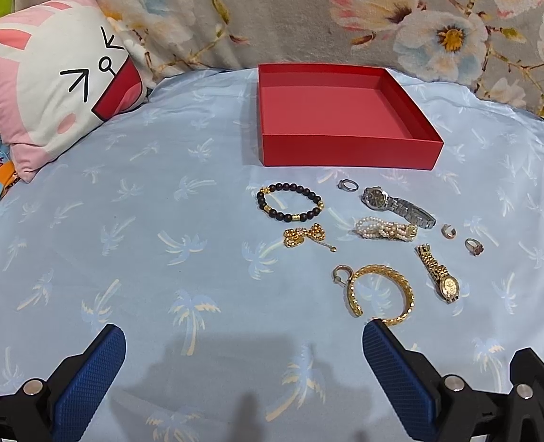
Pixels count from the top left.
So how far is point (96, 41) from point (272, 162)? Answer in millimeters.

About 446 millimeters apart.

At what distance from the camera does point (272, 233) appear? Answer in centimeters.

I'd estimate 28.4 centimeters.

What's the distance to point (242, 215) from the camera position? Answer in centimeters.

30.1 centimeters.

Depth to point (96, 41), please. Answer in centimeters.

About 41.7 centimeters from the camera.

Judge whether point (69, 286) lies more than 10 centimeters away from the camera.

yes

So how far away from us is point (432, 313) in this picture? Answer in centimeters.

Estimated at 22.0 centimeters.

